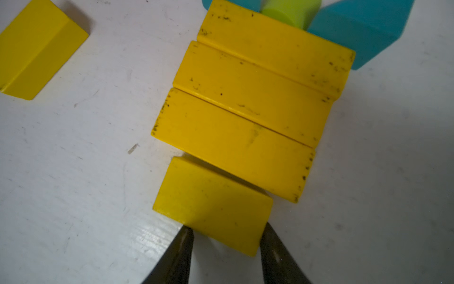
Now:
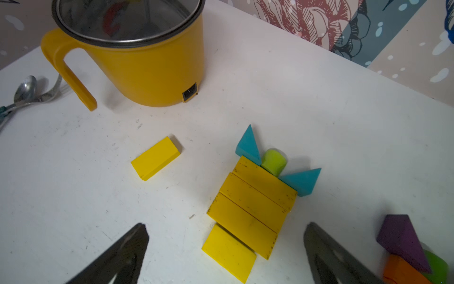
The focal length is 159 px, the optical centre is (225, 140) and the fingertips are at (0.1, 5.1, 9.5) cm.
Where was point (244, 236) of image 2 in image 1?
[241, 166]
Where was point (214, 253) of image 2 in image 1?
[180, 212]
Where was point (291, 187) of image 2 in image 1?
[340, 44]
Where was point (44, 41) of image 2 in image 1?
out of view
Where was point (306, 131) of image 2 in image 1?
out of view
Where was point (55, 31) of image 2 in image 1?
out of view
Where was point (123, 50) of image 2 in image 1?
out of view
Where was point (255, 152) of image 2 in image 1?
out of view
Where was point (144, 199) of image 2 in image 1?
[36, 134]
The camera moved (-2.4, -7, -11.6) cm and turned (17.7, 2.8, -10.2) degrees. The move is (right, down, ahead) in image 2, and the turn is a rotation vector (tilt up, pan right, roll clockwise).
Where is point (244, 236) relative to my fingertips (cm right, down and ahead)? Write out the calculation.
Same point in image 1: (241, 166)
Lens distortion: small
Corrected for the turn = (241, 166) rotated by (-17.7, -2.8, 10.2) degrees = (224, 223)
Shift in x = 224 - 244 = -20 px
Pixels from centre = 224 - 225 = -1 px
Depth = (focal length × move right - pixels from centre × move ahead) / shift = (159 × (-2.4) - (-1) × (-11.6)) / (-20) = (-381.6 - 11.6) / (-20) = -393.2 / (-20) = 19.7 cm
Right of the camera ≈ 2.4 cm
Down from the camera ≈ 11.0 cm
From the fingertips = (right, down, depth) - fingertips = (2.4, 11.0, 19.7) - (0.1, 5.1, 9.5) = (2.3, 5.9, 10.2) cm
Would closing now pinch that exact spot? no
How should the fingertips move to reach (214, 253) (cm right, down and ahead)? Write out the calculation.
Same point in image 1: (180, 212)
Lens distortion: small
Corrected for the turn = (180, 212) rotated by (-17.7, -2.8, 10.2) degrees = (141, 272)
Shift in x = 141 - 214 = -73 px
Pixels from centre = 141 - 225 = -84 px
Depth = (focal length × move right - pixels from centre × move ahead) / shift = (159 × (-2.4) - (-84) × (-11.6)) / (-73) = (-381.6 - 974.4) / (-73) = -1356 / (-73) = 18.6 cm
Right of the camera ≈ -1.3 cm
Down from the camera ≈ 12.2 cm
From the fingertips = (right, down, depth) - fingertips = (-1.3, 12.2, 18.6) - (0.1, 5.1, 9.5) = (-1.4, 7.1, 9.1) cm
Would closing now pinch that exact spot? no
